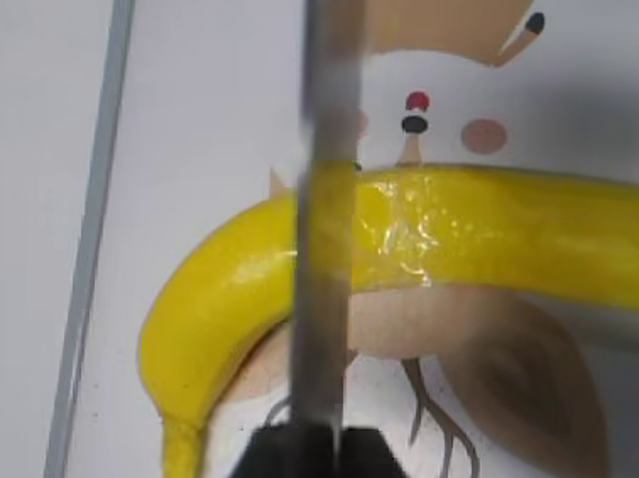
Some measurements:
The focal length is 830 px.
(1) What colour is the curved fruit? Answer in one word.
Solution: Yellow
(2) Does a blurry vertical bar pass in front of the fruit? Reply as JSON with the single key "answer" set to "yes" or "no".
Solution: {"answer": "yes"}
(3) What is the distance between the camera and the surface at x=102, y=147 in centimeters? Answer in a sentence.
Solution: The range from the camera to the surface at x=102, y=147 is 28.6 cm.
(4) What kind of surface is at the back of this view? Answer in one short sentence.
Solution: It is a white surface printed with a cartoon-like picture in brown and tan.
(5) Distance of the banana at pixel x=551, y=237 from the lens in centimeters? Answer in a sentence.
Solution: The depth at the banana at pixel x=551, y=237 is 22.3 cm.
(6) I want to know how far the surface at x=294, y=282 is from the camera. Use centimeters. Answer in a sentence.
Solution: In camera coordinates, the surface at x=294, y=282 has a depth of 23.9 cm.
